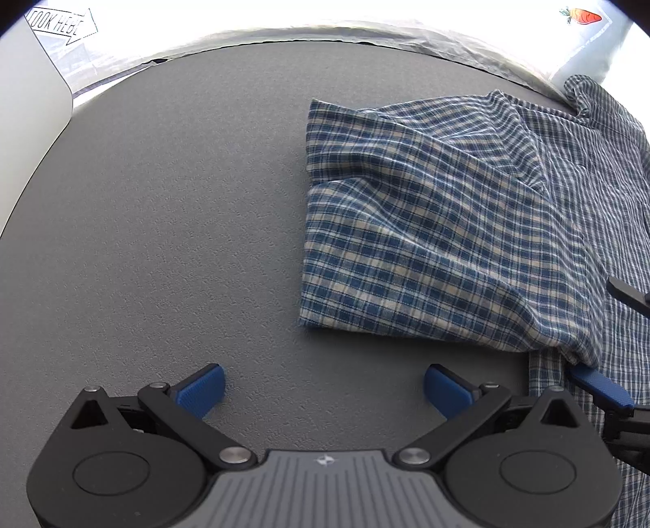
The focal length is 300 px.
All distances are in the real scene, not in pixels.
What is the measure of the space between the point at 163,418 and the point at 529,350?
0.560 feet

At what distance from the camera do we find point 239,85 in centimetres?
23.9

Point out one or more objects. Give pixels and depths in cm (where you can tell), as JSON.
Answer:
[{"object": "white printed sheet", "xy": [61, 24]}, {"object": "blue checked shirt", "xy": [427, 243], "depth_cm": 15.2}]

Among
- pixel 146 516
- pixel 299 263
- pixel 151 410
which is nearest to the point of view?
pixel 146 516

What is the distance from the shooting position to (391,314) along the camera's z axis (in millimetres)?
138

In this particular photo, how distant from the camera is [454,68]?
0.27 m

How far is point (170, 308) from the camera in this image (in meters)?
0.15

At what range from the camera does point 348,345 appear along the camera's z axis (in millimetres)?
148

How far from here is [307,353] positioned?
146 mm

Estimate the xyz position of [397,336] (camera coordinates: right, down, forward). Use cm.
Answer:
(3.5, 2.0, 14.2)

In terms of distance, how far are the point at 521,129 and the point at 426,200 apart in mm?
183

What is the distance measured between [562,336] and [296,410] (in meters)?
0.15

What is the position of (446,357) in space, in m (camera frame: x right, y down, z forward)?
(0.063, 0.032, 0.146)

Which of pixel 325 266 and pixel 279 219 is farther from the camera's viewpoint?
pixel 279 219

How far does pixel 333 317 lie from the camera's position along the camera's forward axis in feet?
0.46

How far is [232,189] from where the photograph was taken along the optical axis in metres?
0.18

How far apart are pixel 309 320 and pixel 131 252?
125 mm

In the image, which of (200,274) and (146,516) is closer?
(146,516)
